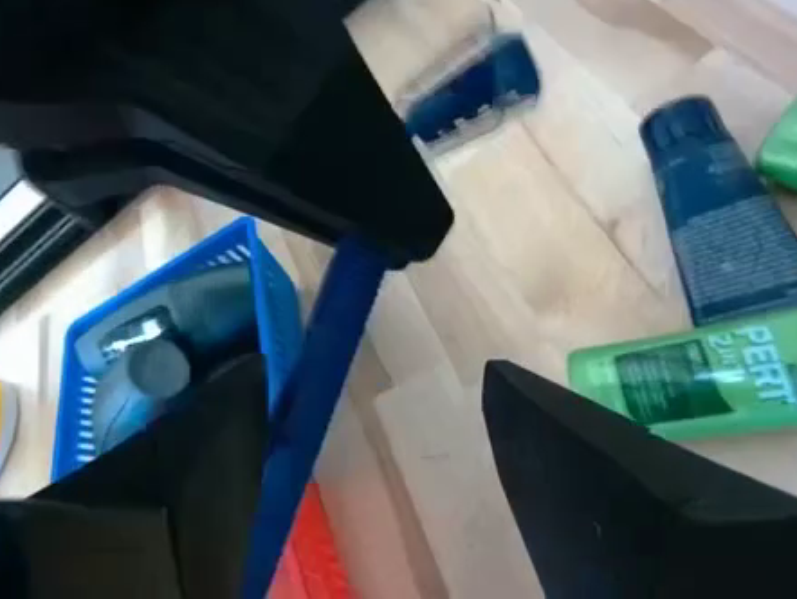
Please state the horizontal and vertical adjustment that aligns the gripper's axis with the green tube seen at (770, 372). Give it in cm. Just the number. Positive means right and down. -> [13.0, 3.4]
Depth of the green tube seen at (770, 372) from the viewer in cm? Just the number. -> 18.1
